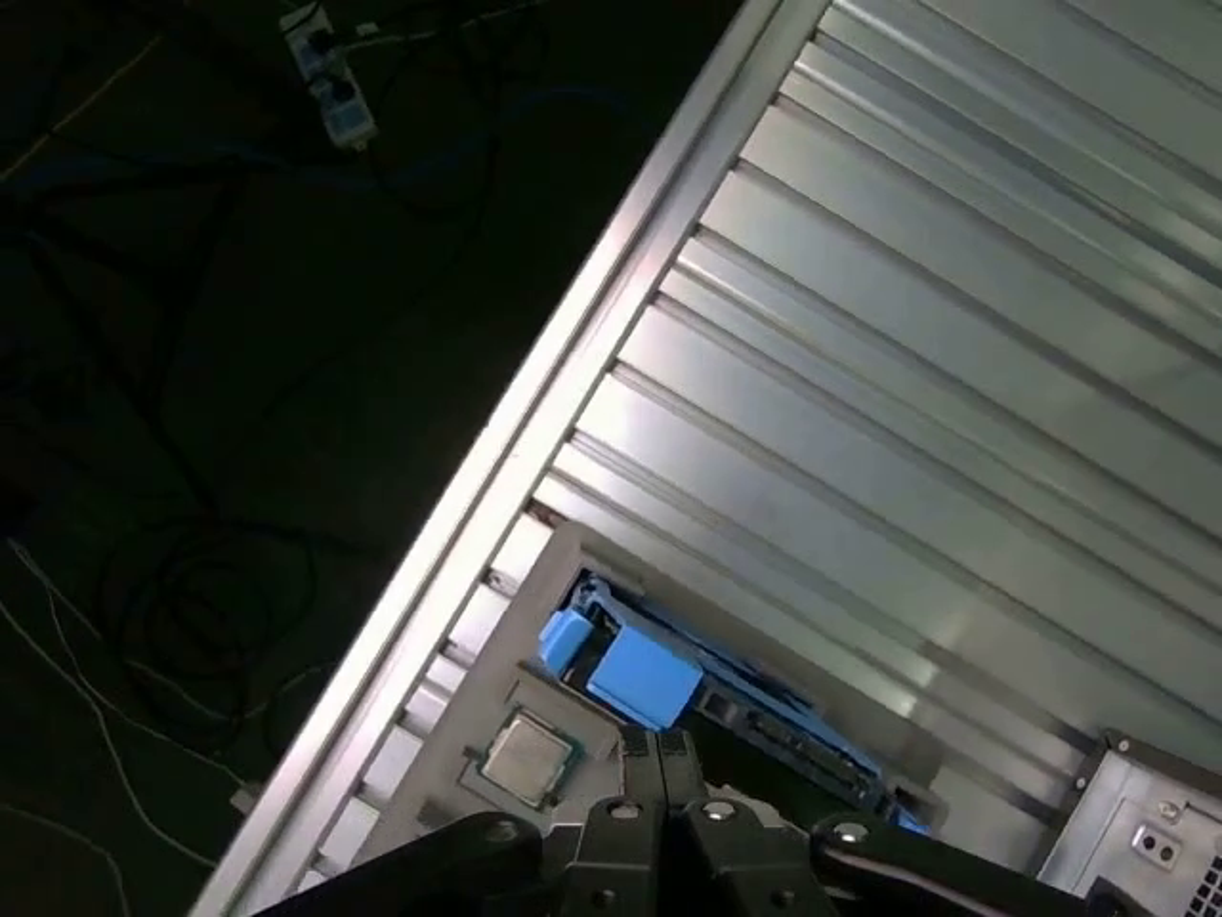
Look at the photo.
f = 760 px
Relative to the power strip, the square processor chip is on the right in the image.
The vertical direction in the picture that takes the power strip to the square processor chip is down.
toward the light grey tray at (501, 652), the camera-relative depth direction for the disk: farther
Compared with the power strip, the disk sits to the right in the photo.
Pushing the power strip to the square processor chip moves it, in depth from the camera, closer
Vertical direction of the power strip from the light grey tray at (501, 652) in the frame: up
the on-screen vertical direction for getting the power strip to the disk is down
